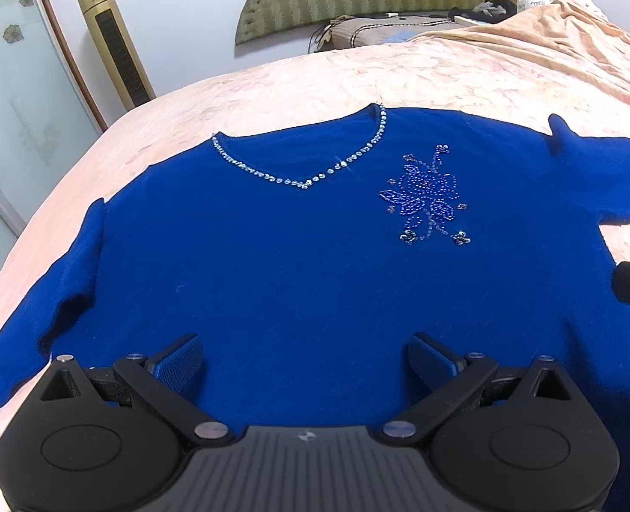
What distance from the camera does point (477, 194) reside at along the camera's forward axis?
0.20 meters

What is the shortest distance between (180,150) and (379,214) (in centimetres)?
27.8

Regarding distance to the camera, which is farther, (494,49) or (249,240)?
(494,49)

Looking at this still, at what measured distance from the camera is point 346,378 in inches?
5.35

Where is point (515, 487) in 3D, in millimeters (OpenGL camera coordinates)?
(36, -41, -37)

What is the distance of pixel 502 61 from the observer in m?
0.40

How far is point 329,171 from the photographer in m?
0.24

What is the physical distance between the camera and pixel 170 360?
0.10m

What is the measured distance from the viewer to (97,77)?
1.05 meters

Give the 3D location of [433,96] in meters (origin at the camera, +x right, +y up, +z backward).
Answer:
(0.142, 0.188, -0.325)

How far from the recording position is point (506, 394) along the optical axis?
82mm

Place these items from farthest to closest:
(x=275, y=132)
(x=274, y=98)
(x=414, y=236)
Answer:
(x=274, y=98), (x=275, y=132), (x=414, y=236)

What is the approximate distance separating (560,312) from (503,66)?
17.85 inches

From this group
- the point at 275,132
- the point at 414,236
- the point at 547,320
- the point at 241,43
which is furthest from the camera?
the point at 241,43

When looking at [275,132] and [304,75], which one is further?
[304,75]

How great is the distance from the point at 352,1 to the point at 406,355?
145.9 cm

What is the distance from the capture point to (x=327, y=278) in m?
0.17

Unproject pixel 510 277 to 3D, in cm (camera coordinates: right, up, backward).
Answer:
(10.7, -1.1, -15.0)

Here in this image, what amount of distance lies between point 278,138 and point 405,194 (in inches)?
6.11

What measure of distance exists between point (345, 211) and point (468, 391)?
6.00 inches

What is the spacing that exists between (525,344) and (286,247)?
0.15m

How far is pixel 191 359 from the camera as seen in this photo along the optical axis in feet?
0.38
